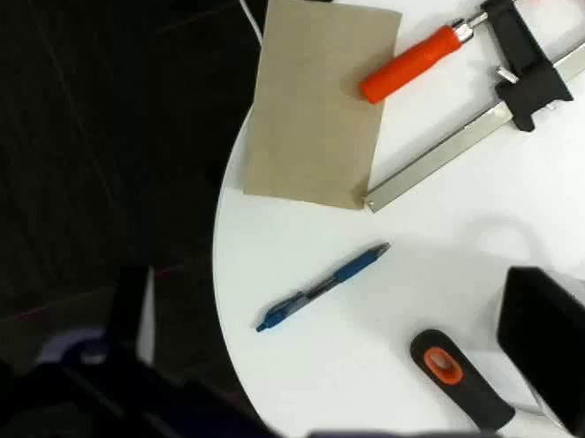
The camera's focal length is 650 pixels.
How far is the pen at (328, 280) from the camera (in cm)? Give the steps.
Physical size: about 14.1 cm
Edges: (256, 327), (387, 243)
Size in pixels = sqrt((387 - 256)^2 + (327 - 243)^2) = 156 px
Depth = focal length * physical size / size in pixels = 650 * 14.1 / 156 = 58.8 cm
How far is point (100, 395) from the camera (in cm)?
10.4
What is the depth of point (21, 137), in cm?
133.5
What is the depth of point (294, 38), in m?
0.521
